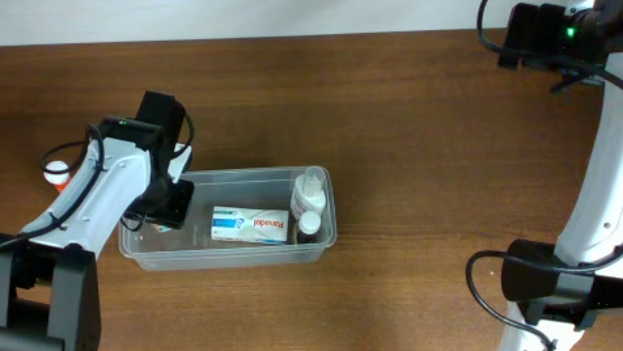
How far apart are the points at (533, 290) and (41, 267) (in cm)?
44.0
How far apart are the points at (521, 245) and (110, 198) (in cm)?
40.0
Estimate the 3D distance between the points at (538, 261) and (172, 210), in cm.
46.7
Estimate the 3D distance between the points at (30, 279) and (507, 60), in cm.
54.3
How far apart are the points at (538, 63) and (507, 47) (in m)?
0.042
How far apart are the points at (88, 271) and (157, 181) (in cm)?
26.4
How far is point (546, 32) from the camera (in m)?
0.623
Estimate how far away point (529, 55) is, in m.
0.627
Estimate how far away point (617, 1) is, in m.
0.464
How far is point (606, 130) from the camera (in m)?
0.497
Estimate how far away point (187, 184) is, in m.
0.836
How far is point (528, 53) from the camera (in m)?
0.627
